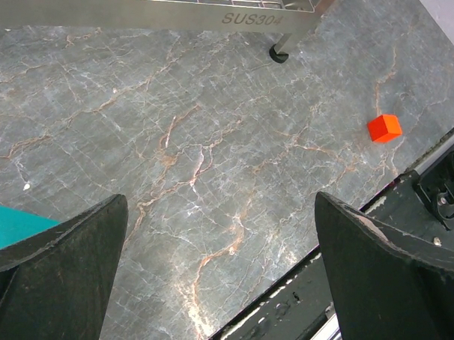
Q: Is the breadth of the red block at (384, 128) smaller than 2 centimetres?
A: No
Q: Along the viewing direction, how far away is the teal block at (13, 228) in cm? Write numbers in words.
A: Nineteen centimetres
